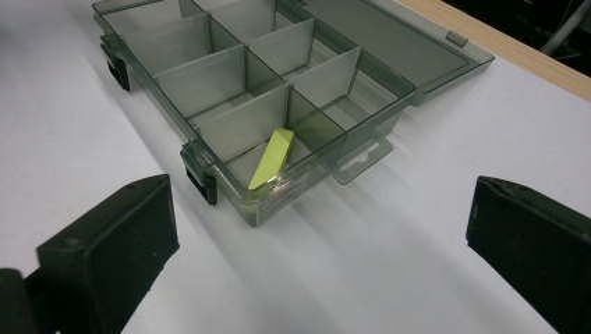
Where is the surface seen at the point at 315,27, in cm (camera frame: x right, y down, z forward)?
(1.6, -10.7, 23.2)

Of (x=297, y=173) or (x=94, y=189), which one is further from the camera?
(x=94, y=189)

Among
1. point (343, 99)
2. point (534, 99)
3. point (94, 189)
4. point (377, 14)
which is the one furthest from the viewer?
point (377, 14)

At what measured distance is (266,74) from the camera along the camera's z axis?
19.4 cm

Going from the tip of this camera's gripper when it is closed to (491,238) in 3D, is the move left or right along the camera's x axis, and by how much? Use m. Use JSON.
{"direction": "right", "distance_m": 0.045}

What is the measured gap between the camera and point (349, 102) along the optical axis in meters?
0.236

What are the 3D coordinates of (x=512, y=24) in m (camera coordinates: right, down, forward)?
(1.143, -0.749, 1.580)

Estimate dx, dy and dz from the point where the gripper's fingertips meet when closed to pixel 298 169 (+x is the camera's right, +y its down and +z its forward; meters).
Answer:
(-0.007, -0.005, 0.035)

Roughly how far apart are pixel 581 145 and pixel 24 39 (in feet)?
1.479

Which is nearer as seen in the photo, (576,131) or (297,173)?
(297,173)

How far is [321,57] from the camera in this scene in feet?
0.814

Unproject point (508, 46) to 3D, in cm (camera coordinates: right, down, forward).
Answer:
(25.0, -14.1, 35.3)

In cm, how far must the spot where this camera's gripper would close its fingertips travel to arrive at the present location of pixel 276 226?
6.8

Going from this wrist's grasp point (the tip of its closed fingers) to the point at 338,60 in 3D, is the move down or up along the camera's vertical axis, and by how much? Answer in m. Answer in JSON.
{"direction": "up", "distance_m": 0.076}

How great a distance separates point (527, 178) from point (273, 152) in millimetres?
175

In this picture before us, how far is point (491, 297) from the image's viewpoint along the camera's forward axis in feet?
0.520

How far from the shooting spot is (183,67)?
181 millimetres

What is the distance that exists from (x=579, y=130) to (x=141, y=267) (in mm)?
316

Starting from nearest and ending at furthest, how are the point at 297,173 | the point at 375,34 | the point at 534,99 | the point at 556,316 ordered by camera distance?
the point at 556,316
the point at 297,173
the point at 534,99
the point at 375,34

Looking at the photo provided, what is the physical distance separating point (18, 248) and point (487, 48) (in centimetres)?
44.8

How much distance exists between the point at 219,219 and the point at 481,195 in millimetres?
130

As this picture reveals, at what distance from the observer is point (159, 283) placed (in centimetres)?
14.9

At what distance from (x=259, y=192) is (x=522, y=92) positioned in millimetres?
260

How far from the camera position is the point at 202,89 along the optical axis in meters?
0.203

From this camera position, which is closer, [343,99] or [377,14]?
[343,99]

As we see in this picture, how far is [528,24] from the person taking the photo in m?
1.575

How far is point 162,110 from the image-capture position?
19.7 cm
